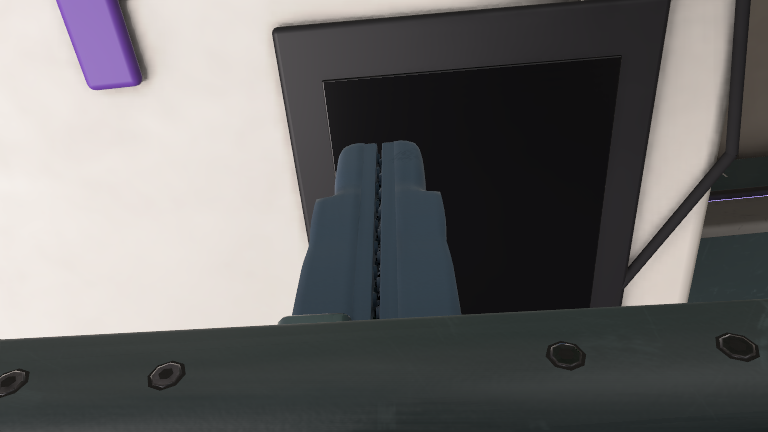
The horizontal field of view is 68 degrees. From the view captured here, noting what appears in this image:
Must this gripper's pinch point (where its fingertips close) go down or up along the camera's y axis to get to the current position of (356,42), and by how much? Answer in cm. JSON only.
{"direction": "up", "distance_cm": 6.7}

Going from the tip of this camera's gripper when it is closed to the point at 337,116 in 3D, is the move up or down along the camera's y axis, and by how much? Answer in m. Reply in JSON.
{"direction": "up", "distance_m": 0.036}

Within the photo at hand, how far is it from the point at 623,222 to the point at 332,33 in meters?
0.18

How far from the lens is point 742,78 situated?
27.0cm

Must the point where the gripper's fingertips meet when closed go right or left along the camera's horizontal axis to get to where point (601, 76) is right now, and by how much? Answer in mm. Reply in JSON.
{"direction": "right", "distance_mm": 103}

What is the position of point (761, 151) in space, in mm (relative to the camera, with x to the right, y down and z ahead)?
(744, -127, 1116)

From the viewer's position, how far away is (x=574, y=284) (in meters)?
0.33

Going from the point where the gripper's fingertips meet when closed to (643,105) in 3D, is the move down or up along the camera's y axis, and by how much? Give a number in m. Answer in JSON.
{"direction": "up", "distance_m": 0.041}

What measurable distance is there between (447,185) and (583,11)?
102mm

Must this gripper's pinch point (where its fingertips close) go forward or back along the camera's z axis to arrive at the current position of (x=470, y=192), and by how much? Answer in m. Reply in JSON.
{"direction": "forward", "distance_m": 0.132}

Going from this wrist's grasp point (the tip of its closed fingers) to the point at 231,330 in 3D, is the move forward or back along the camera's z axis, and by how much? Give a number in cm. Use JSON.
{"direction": "back", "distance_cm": 8.5}

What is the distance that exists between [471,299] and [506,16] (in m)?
0.16

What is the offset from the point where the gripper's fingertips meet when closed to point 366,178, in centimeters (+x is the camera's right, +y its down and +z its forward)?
(-0.4, 0.3, -2.3)

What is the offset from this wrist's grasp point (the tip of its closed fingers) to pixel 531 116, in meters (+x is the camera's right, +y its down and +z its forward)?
(0.072, -0.036, 0.112)

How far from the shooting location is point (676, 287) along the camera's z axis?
1.109ft

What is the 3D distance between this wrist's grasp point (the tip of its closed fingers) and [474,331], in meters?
0.09

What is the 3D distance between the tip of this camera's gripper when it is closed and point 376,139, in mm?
119

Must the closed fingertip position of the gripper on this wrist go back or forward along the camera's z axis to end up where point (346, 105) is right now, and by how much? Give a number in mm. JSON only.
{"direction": "forward", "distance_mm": 108}

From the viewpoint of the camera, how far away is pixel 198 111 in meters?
0.28

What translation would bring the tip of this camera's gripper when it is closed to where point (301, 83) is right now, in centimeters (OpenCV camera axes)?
(-3.8, -5.0, 10.3)
